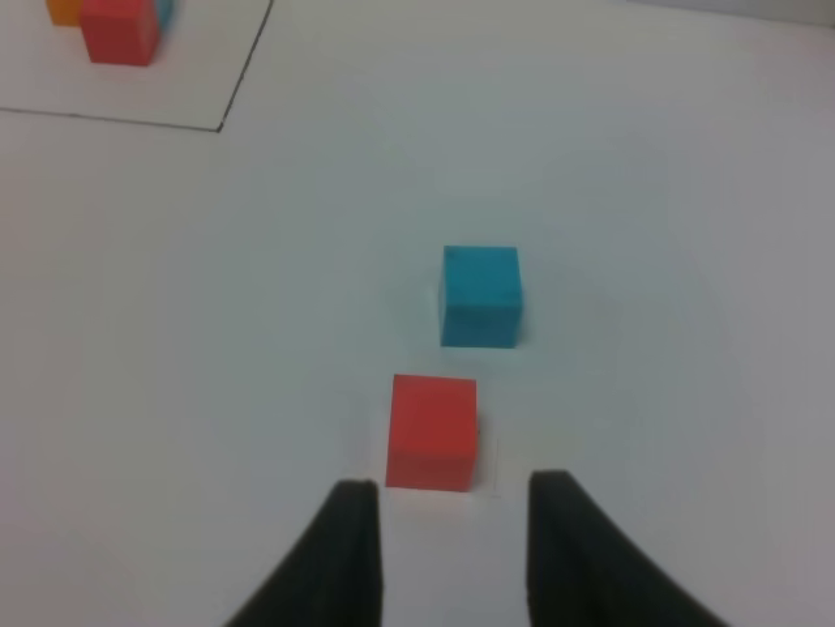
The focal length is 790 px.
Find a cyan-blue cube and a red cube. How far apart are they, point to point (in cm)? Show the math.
Cyan-blue cube: at (483, 281), depth ≈ 41.6 cm
Red cube: at (433, 431), depth ≈ 36.3 cm
Difference in the image plane ≈ 7.6 cm
Depth difference = 41.6 − 36.3 = 5.3 cm
Distance = √(difference in the image plane² + depth difference²) = √(7.6² + 5.3²) = 9.3 cm
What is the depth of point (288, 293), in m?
0.452
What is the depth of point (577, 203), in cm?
51.9
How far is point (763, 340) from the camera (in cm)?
46.0
